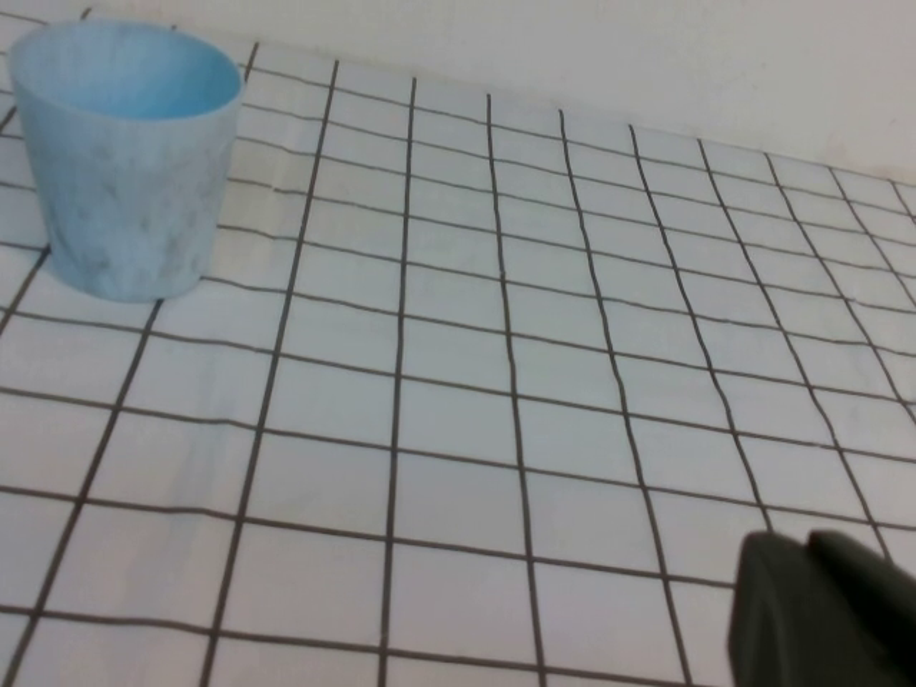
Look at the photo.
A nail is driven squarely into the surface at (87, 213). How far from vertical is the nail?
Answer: 81 deg
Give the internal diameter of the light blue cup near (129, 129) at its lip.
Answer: 75 mm
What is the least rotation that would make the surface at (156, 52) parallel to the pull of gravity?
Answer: 10 deg
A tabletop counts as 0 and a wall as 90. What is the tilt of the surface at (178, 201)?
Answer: 84 deg
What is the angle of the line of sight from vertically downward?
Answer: 51 deg
